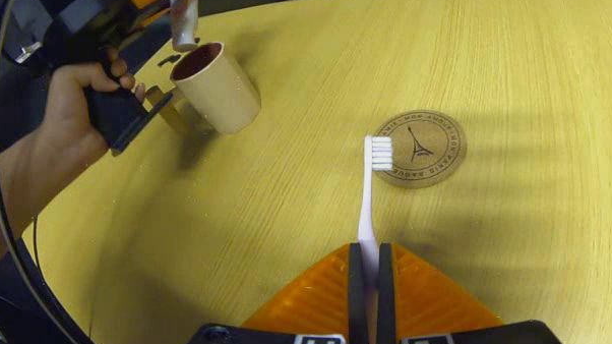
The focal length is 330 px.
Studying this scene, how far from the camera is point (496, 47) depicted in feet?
0.988

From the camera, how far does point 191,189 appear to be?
37.2 cm

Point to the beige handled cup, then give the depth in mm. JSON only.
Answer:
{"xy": [217, 88], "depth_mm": 342}

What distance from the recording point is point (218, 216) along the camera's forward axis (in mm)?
332

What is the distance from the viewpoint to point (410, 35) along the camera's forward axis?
371mm

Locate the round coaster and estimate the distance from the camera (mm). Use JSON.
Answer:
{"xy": [425, 148], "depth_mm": 275}

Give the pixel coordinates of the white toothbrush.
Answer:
(367, 224)

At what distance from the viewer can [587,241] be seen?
0.169 m

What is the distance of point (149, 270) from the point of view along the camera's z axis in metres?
0.329

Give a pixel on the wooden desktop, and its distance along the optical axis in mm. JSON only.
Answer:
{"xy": [599, 190], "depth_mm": 180}

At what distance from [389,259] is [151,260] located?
0.301 metres

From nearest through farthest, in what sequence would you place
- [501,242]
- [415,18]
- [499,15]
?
[501,242] → [499,15] → [415,18]

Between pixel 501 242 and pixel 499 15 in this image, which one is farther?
pixel 499 15

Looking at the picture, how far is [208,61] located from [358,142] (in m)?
0.212

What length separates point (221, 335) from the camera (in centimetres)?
8.1

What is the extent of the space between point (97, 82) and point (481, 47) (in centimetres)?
40.6

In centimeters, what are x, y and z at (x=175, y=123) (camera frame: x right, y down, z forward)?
(-17.2, -6.3, 40.1)

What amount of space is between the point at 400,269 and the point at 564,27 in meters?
0.385

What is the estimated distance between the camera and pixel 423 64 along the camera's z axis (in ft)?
1.091

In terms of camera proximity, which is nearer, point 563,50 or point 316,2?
point 563,50

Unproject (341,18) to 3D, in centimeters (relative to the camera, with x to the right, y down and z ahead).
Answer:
(4.9, -26.8, 45.6)
